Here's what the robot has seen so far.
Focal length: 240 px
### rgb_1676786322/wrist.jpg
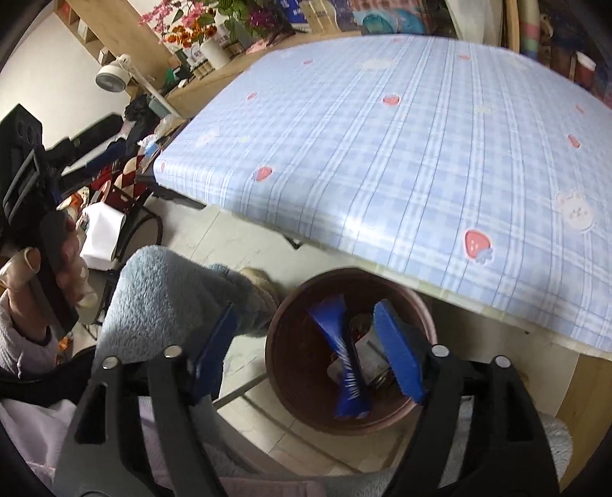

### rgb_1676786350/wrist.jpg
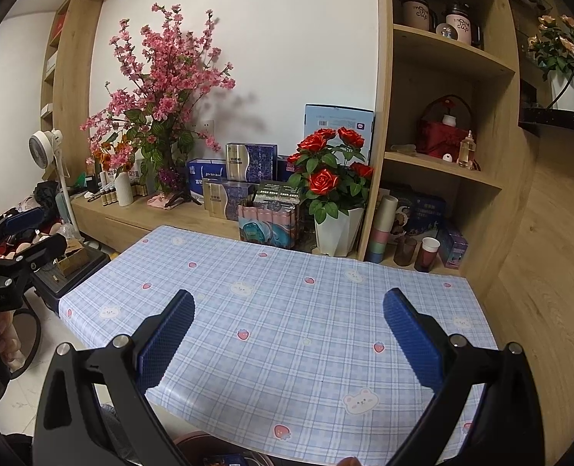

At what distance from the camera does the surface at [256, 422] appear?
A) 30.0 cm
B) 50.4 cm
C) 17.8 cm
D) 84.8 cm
A) 30.0 cm
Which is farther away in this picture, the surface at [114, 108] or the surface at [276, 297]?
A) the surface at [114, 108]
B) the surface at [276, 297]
A) the surface at [114, 108]
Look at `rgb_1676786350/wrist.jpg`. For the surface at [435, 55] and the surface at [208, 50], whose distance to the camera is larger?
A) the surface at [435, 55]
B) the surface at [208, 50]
B) the surface at [208, 50]
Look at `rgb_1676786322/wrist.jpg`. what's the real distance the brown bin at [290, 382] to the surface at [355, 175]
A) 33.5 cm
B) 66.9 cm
A) 33.5 cm
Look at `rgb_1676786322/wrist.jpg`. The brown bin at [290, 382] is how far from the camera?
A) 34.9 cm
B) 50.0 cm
A) 34.9 cm
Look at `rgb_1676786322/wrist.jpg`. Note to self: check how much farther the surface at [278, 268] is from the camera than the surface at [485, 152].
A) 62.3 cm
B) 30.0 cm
A) 62.3 cm
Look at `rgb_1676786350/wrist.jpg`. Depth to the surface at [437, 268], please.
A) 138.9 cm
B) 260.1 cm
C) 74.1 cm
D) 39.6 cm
C) 74.1 cm
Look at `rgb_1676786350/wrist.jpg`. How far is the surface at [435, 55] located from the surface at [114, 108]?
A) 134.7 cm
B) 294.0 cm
A) 134.7 cm
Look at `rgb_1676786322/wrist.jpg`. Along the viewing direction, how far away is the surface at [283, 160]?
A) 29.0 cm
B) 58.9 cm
A) 29.0 cm
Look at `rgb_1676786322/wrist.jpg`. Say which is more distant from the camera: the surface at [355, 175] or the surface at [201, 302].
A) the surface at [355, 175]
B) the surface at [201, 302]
B) the surface at [201, 302]
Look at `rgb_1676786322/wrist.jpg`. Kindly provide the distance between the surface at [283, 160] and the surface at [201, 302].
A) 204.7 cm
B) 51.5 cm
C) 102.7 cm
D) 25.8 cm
D) 25.8 cm
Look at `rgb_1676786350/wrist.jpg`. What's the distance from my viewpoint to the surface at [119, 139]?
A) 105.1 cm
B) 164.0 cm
A) 105.1 cm
